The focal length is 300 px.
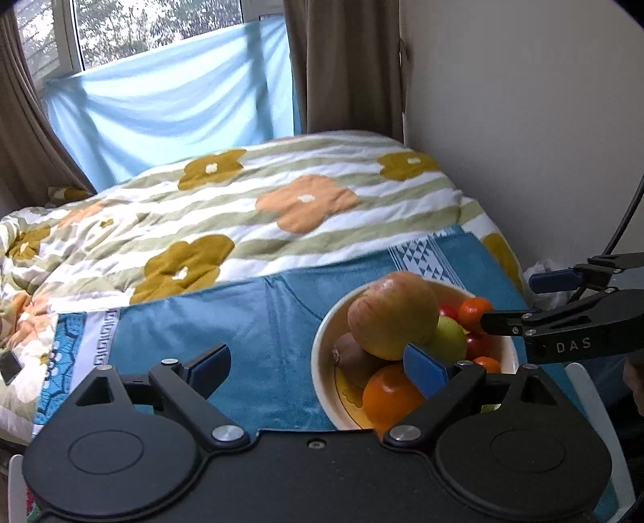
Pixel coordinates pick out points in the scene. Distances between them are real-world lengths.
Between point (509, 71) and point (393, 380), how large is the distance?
945 mm

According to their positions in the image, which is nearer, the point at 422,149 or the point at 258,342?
the point at 258,342

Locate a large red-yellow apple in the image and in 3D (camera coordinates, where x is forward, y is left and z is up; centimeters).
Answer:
[393, 316], at (21.3, -5.5, -2.7)

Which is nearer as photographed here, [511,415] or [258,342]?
[511,415]

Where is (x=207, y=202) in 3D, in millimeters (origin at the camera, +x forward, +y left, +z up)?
(902, 353, 248)

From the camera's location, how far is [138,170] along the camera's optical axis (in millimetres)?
1334

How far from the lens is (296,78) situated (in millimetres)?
1185

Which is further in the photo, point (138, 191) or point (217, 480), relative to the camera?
point (138, 191)

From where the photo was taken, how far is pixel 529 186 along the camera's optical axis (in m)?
0.716

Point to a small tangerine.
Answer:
(475, 310)

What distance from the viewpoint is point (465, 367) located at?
96 millimetres

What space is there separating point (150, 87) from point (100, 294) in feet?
3.525

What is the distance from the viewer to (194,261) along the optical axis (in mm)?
714

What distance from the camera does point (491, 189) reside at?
2.925ft

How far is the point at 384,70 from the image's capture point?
1.144 metres

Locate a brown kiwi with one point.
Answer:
(354, 358)

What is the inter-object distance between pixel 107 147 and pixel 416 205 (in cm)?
152.6

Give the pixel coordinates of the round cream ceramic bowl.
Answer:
(322,354)

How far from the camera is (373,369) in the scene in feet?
0.821

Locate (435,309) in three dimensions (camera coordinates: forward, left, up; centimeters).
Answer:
(22.7, -9.5, -2.4)

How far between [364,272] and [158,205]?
880mm

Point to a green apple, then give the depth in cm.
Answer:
[449, 336], 24.7 cm
